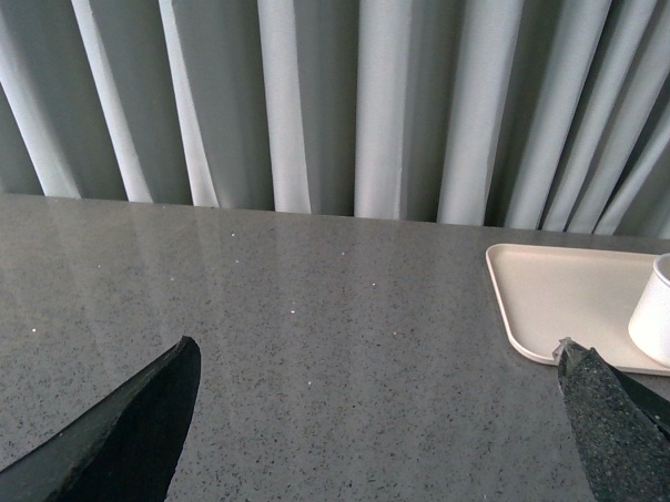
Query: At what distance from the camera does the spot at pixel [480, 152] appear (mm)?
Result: 617 millimetres.
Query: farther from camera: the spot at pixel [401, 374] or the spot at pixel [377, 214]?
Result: The spot at pixel [377, 214].
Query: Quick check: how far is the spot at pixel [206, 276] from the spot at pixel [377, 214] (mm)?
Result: 283 millimetres.
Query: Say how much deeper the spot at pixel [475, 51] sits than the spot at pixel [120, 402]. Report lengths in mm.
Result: 474 millimetres.
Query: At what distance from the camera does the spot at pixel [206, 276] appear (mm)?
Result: 555 millimetres.
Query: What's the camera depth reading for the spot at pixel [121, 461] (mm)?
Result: 69 millimetres.
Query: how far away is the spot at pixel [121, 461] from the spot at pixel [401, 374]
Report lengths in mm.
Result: 366 millimetres.
